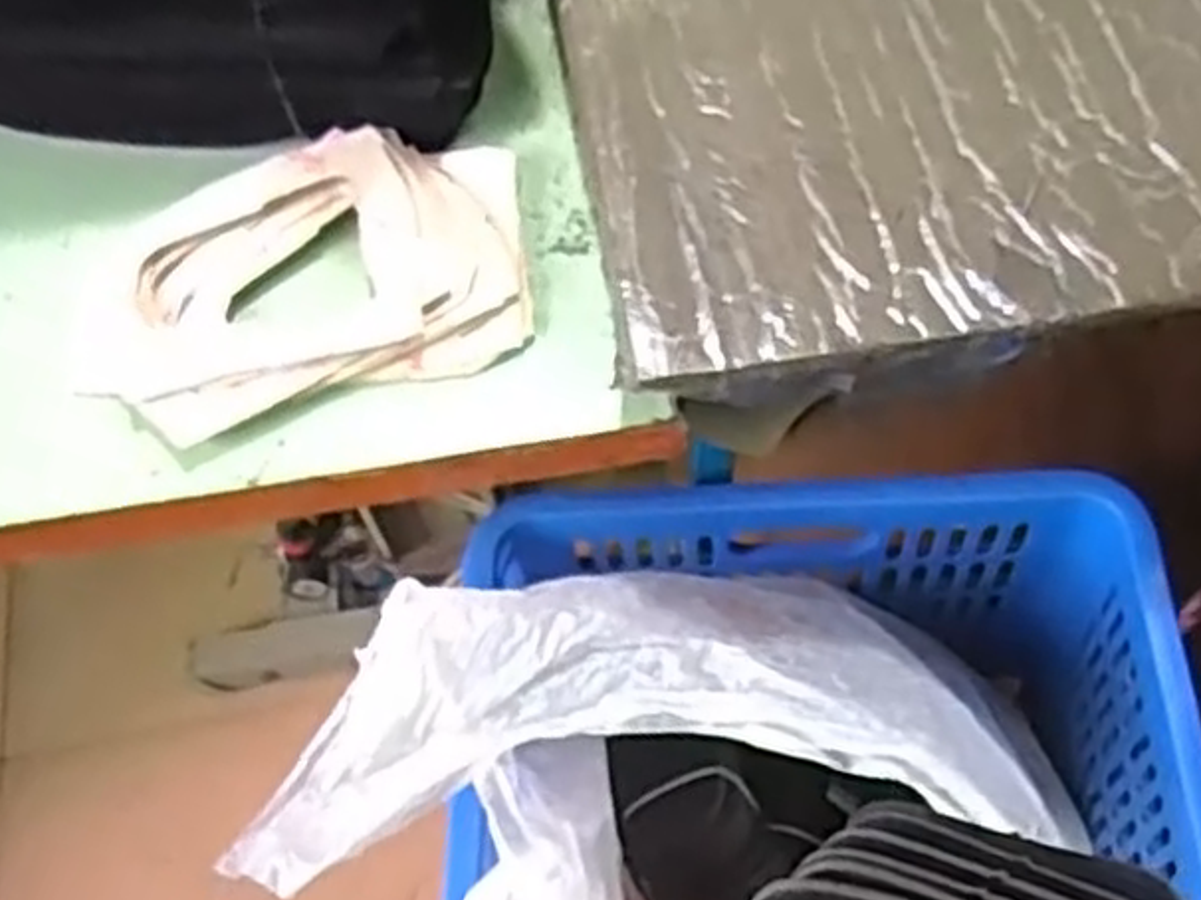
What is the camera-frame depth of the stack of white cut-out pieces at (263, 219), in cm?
70.9
